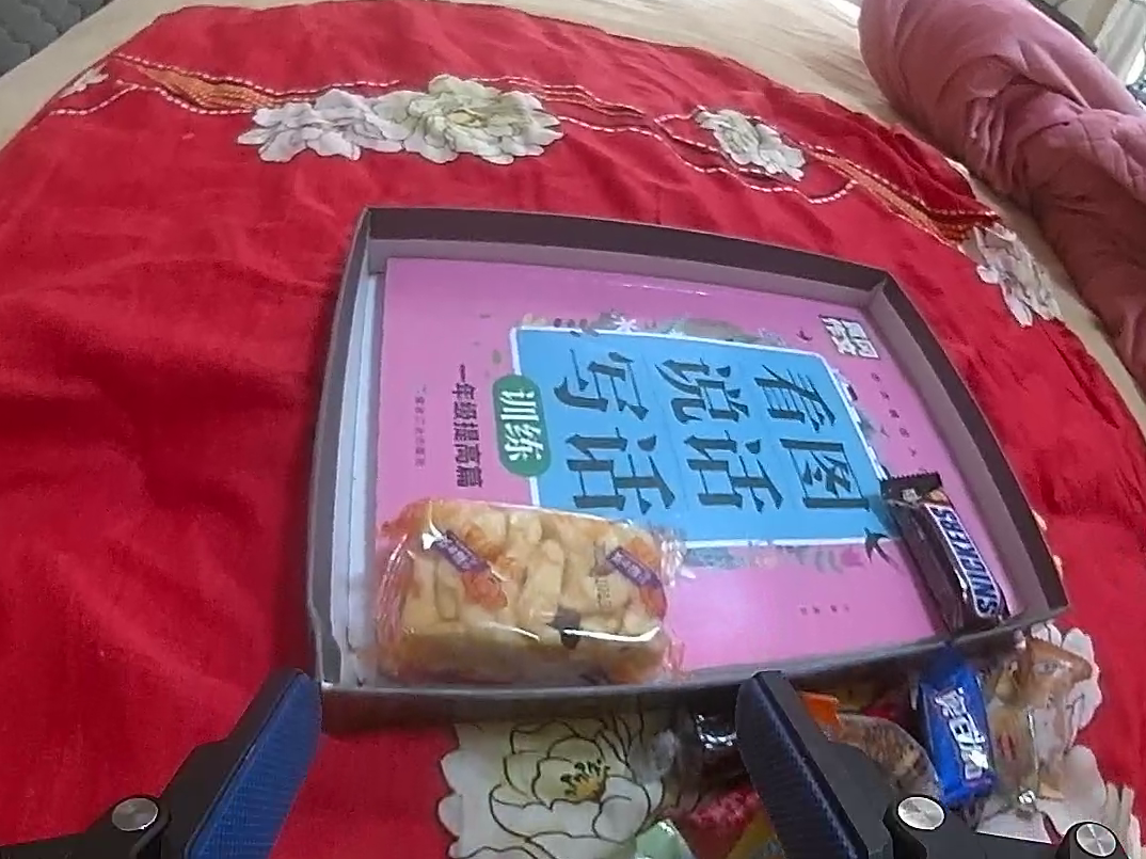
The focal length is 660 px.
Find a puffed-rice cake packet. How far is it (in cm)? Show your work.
Location: (527, 589)
Edge pixels: (374, 587), (667, 601)
Apparent span = √((667 − 374)² + (601 − 587)²) = 293 px
Actual span ≈ 8.5 cm
Depth = focal length × actual span / apparent span = 660 × 8.5 / 293 = 19.1 cm
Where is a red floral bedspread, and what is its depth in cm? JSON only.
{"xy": [45, 370], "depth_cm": 21.3}
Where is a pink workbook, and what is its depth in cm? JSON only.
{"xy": [652, 370], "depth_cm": 29.0}
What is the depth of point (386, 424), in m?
0.248
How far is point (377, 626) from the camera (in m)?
0.180
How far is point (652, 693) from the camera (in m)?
0.180
